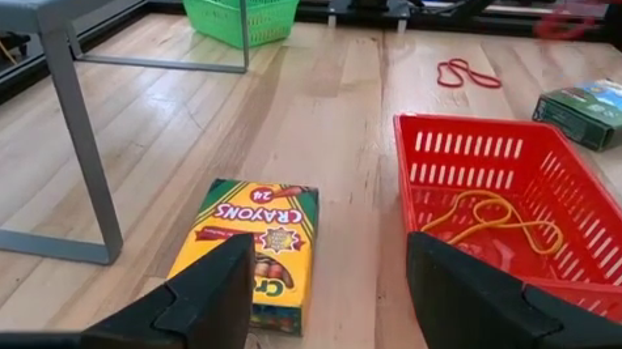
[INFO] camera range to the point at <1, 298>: 9 in
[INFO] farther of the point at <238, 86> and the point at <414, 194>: The point at <238, 86>
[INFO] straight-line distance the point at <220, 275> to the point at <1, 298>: 9 in
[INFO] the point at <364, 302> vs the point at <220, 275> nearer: The point at <220, 275>
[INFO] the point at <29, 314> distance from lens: 9 in
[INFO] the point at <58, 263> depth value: 10 in
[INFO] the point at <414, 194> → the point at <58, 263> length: 10 in
